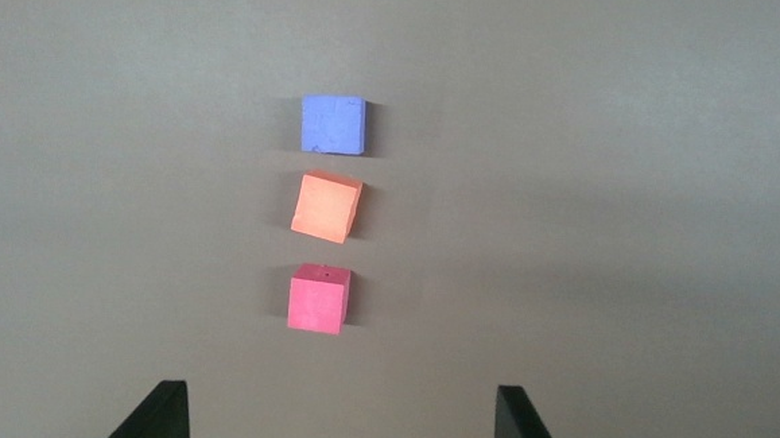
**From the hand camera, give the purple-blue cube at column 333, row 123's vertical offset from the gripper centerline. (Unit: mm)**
Just 126 millimetres up.

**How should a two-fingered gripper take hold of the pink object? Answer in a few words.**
Pinch two opposite sides gently.

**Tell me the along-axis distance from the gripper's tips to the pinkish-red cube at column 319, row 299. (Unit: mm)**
Looks like 412 millimetres.

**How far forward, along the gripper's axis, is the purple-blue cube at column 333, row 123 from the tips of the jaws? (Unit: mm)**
It's 394 millimetres.

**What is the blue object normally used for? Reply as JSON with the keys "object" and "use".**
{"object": "blue cube", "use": "stacking and building, as a toy block"}

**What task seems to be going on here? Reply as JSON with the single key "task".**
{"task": "picking up or arranging small coloured blocks with a gripper"}

